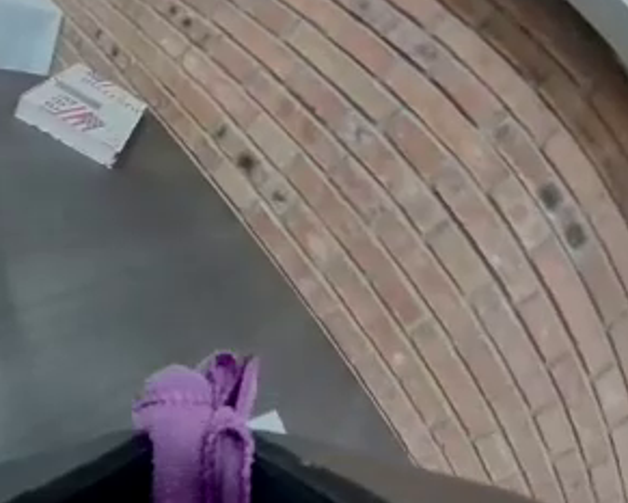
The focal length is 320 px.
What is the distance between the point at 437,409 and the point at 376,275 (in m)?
0.277

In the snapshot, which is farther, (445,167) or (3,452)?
(445,167)

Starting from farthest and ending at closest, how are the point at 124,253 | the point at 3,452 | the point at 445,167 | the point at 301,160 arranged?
1. the point at 301,160
2. the point at 445,167
3. the point at 124,253
4. the point at 3,452

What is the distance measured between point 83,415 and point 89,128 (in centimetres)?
41.5

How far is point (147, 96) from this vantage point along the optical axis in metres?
0.683

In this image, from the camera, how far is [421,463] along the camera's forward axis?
610mm

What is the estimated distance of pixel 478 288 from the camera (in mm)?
554

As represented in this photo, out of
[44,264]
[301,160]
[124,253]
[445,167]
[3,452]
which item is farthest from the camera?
[301,160]

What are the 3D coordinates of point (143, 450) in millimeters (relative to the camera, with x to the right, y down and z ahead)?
(-46, 59, 75)

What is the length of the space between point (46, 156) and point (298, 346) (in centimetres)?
48.8

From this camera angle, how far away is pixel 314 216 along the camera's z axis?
24.31 inches

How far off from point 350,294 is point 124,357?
43.0 cm

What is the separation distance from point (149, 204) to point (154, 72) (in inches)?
17.35

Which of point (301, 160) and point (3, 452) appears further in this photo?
point (301, 160)

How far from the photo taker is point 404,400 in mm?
609

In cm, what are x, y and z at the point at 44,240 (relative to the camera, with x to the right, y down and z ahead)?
(-28.0, -1.6, 26.4)

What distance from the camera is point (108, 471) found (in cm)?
5.8

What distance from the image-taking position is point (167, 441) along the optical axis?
0.079 meters

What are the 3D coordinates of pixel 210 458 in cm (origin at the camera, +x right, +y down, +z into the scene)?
(-2.6, 6.1, 8.1)

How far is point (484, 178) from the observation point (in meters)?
0.530

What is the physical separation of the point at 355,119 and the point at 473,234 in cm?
27.1

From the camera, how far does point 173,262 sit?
416 millimetres

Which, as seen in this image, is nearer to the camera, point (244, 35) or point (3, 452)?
point (3, 452)
